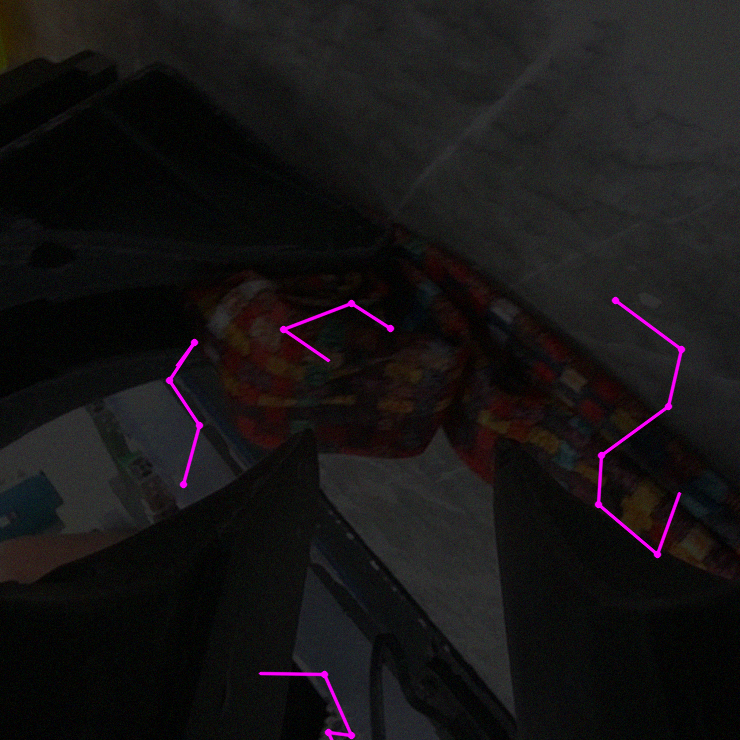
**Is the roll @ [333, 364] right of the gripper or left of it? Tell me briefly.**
My answer: left.

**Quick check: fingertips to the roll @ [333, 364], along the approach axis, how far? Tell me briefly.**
Something like 1.9 cm.

